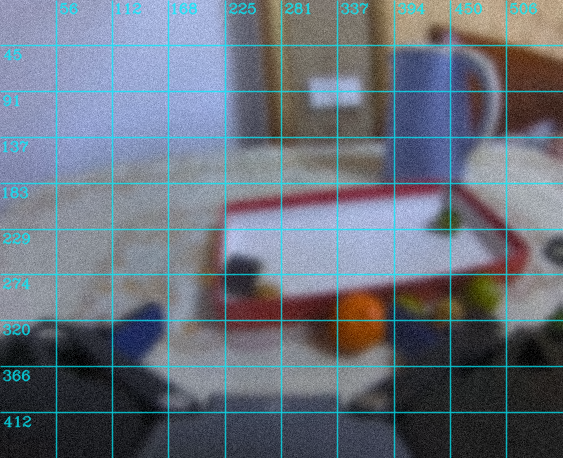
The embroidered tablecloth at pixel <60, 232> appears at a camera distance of 45 cm.
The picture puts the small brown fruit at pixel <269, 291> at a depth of 28 cm.
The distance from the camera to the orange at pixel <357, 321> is 23 cm.
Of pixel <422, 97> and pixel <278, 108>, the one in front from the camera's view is pixel <422, 97>.
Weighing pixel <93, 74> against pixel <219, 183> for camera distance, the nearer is pixel <219, 183>.
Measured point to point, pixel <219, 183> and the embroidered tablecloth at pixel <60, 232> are 29 cm apart.
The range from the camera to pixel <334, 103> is 98 cm.
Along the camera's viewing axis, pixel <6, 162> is 85 cm out.
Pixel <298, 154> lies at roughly 71 cm from the camera.
